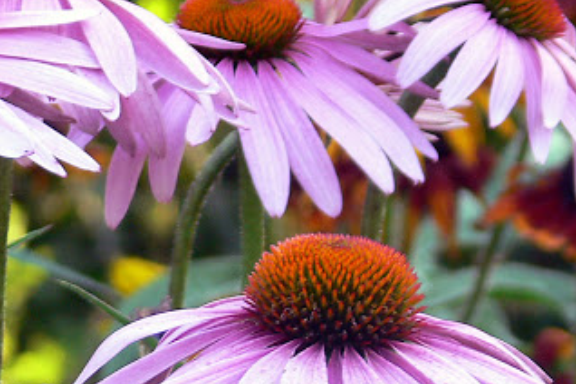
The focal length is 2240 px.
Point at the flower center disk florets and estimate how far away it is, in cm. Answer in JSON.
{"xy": [336, 292], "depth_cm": 43.3}
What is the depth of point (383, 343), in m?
0.434
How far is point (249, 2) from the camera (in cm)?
52.9
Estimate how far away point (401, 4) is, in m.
0.492
